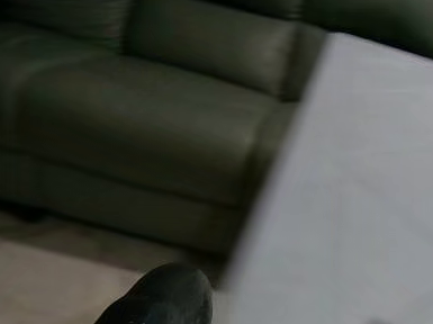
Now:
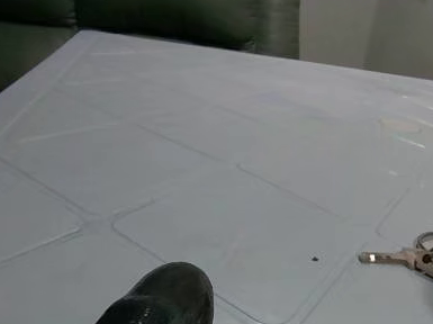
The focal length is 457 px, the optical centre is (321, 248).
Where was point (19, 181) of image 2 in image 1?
[384, 209]
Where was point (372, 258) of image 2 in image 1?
out of view
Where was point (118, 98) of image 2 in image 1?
[405, 118]
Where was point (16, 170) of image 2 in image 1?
[375, 194]
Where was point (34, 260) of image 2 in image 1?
out of view
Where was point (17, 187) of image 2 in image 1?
[387, 216]
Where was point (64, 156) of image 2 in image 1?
[403, 184]
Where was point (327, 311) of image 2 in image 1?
out of view
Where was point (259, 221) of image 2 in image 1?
out of view
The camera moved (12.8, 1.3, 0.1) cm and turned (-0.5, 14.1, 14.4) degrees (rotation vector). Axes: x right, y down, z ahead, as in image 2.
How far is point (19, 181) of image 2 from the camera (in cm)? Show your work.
Match in image 1: (384, 209)
Lens distortion: small
Without the rotation = (384, 209) rotated by (0.5, -14.1, -14.4) degrees = (260, 205)
Parallax in x = 260 - 19 = 241 px
Pixels from centre = 260 - 321 = -61 px
Depth = (focal length * move right - pixels from centre * move ahead) / parallax = (457 * 12.8 - (-61) * 0.1) / 241 = (5849.6 - (-6.1)) / 241 = 5855.7 / 241 = 24.3 cm
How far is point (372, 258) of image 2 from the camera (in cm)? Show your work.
Match in image 1: out of view, so can't triangulate
Estimated depth ~ 23.5 cm
